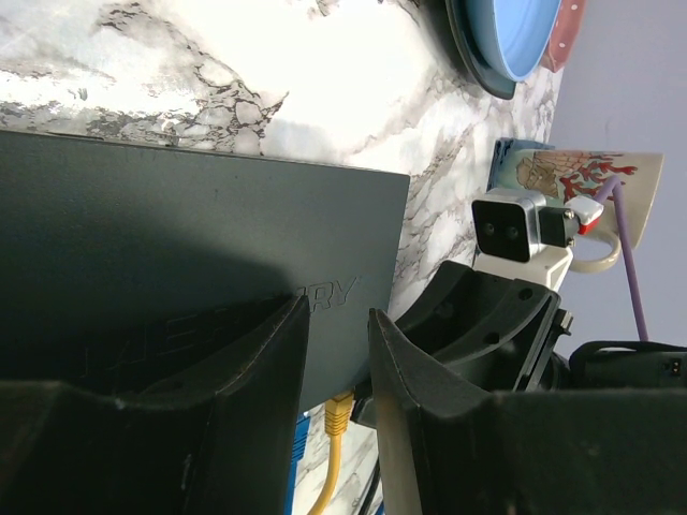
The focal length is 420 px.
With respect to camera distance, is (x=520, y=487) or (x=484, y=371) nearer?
(x=520, y=487)

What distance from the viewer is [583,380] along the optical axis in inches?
10.63

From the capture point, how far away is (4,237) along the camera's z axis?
0.080 meters

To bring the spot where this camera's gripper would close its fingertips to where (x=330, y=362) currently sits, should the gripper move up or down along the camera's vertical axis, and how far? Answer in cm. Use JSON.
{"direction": "down", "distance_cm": 2.3}

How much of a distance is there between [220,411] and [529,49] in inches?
14.26

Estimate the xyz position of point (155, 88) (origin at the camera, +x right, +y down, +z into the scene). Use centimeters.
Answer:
(-5.7, -5.2, 12.3)

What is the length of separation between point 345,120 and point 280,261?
3.80 inches

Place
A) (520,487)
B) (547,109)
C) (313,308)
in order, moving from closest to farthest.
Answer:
(520,487), (313,308), (547,109)

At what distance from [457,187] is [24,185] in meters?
0.322

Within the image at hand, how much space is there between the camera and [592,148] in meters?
0.645

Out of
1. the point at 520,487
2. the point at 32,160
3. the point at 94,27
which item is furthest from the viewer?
the point at 94,27

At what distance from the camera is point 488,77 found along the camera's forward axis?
0.298m

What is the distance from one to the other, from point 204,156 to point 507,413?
0.324 ft

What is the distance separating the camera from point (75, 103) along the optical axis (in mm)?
107

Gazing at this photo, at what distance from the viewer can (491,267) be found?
10.94 inches

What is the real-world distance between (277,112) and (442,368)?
12.2 cm

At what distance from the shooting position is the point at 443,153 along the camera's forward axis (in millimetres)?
315

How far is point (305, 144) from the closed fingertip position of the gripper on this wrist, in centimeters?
8.0

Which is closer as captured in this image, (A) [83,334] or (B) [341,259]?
(A) [83,334]

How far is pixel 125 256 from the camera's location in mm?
99

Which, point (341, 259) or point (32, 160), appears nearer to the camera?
point (32, 160)

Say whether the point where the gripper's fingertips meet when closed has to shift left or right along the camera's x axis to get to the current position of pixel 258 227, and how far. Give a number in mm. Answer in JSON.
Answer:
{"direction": "left", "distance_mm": 21}

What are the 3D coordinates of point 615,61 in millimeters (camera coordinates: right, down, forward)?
(393, -294, 607)

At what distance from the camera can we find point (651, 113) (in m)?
0.596

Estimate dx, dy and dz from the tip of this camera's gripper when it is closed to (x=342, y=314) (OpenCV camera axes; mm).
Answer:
(5, 3, 26)

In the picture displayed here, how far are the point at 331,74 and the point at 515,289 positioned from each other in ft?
0.489

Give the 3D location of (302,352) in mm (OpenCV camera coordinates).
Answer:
(-16, 32, 148)
